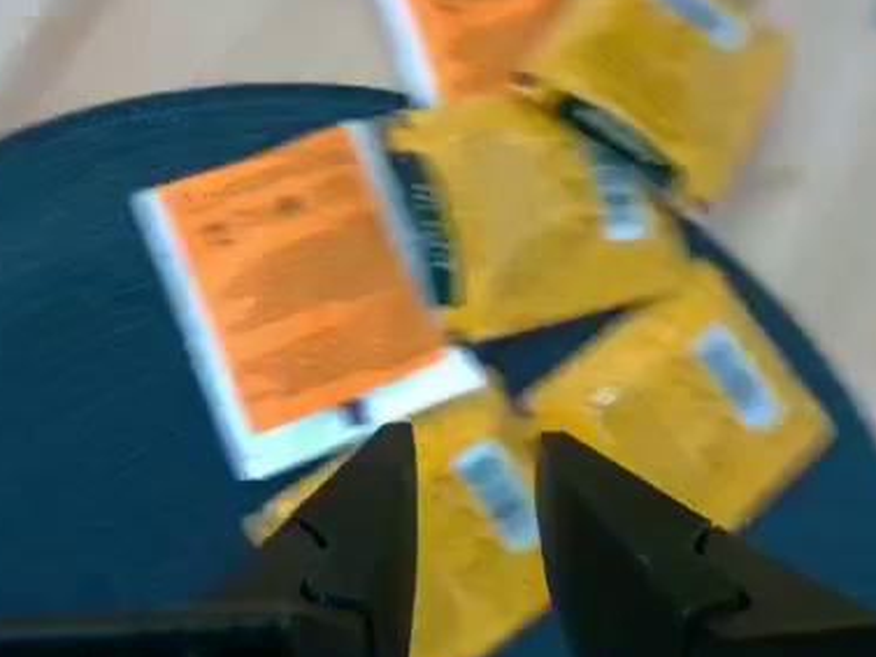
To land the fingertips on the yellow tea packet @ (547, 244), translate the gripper 0.02 metres right, 0.01 metres up and 0.10 metres forward.
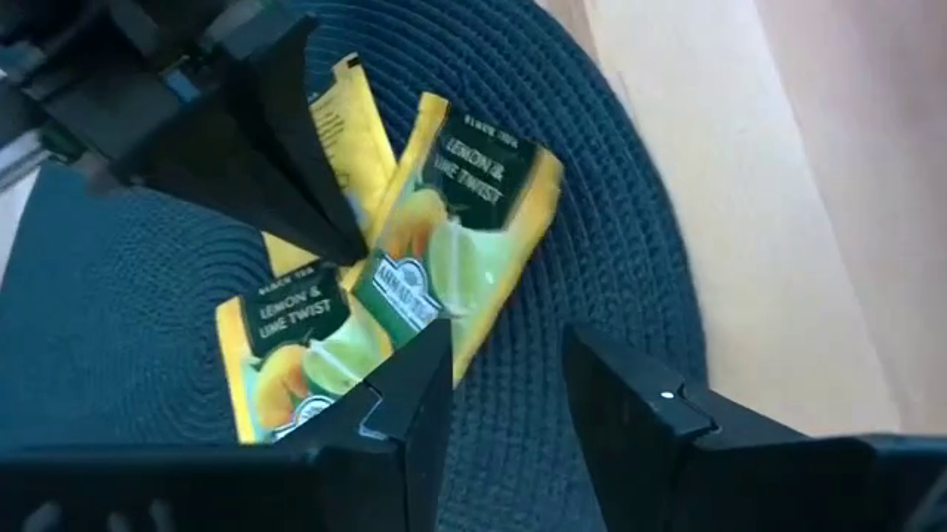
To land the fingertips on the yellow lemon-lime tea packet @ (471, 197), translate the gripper 0.01 metres left, 0.02 metres up and 0.05 metres forward.
